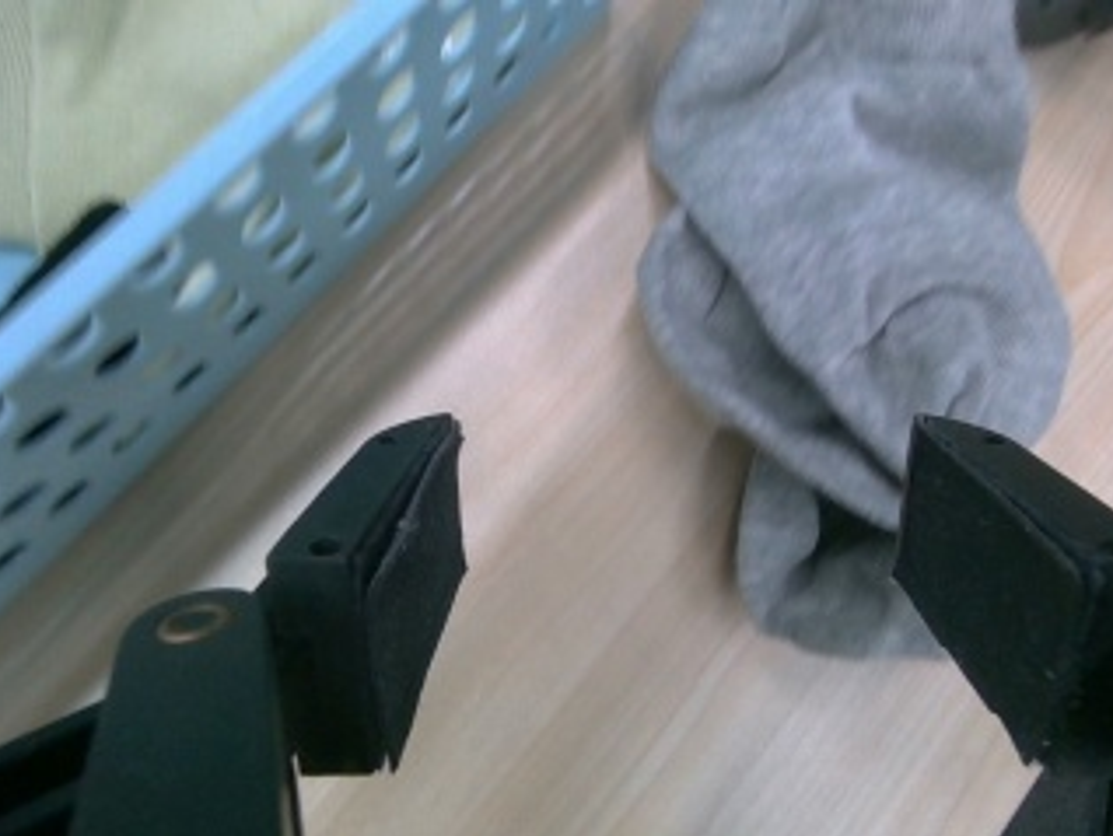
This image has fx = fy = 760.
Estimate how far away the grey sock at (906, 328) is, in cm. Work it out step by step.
True size ≈ 9.4 cm
Endpoints: (649, 328), (1069, 328)
Size in pixels = 1069 - 649 = 420 px
Distance = focal length · true size / size in pixels = 760 · 9.4 / 420 = 17.0 cm
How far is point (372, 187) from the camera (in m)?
0.149
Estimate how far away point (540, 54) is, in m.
0.171
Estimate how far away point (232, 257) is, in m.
0.122
